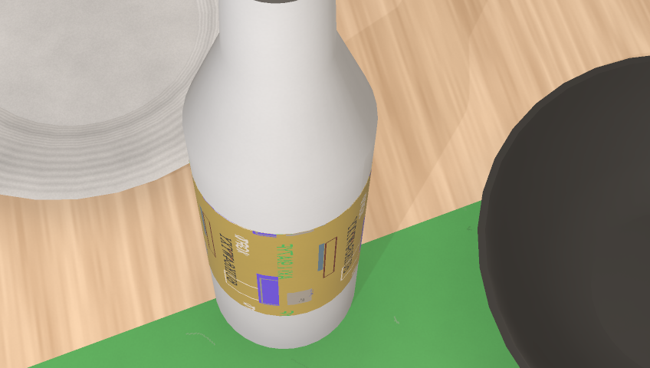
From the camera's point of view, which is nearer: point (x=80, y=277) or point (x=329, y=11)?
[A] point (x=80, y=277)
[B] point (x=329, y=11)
B
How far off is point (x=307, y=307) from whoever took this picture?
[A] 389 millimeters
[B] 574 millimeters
A
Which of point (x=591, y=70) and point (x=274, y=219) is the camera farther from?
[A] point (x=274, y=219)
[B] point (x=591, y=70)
B
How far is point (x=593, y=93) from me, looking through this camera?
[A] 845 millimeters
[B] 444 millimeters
B
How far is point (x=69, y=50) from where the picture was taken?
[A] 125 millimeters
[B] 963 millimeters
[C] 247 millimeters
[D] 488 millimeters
D
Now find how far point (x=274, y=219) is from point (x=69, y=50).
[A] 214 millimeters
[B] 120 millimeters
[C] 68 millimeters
A
